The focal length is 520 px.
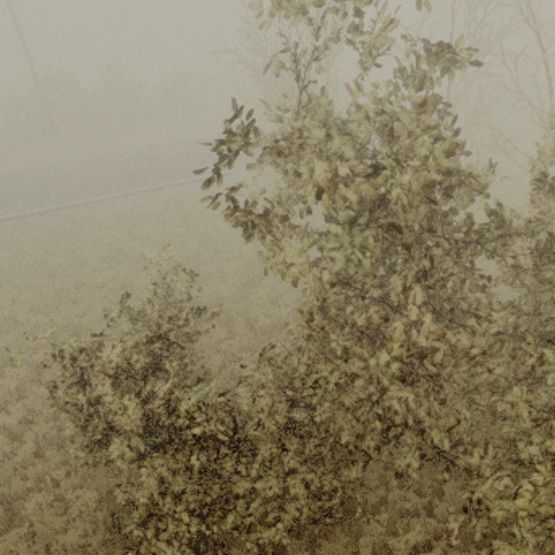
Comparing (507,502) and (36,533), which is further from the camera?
(36,533)

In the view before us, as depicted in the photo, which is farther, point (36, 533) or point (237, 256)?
point (237, 256)

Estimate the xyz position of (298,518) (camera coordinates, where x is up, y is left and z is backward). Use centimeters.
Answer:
(-399, -36, -802)

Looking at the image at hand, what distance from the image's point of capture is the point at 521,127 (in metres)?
27.8

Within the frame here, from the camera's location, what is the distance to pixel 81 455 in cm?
831

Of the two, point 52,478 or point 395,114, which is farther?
point 52,478

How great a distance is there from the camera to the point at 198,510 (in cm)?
691

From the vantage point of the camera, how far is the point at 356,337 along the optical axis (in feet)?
22.4

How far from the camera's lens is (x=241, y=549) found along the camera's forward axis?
332 inches

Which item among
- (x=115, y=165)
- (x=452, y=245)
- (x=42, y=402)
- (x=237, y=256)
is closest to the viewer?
(x=452, y=245)

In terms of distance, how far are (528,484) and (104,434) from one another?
6.43 metres

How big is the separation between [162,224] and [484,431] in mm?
16673

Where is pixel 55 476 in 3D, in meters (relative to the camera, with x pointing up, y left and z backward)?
(-4.09, 4.43, -10.51)

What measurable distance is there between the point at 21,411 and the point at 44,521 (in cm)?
356

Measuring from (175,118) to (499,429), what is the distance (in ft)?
110

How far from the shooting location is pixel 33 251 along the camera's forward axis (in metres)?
20.1

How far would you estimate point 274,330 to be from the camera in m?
14.4

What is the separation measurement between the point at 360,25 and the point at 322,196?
2.70m

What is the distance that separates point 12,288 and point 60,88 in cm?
2056

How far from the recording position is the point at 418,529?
7873mm

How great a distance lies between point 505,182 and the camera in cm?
2137

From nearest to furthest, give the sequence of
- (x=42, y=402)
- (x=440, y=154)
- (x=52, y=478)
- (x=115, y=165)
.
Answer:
(x=440, y=154), (x=52, y=478), (x=42, y=402), (x=115, y=165)
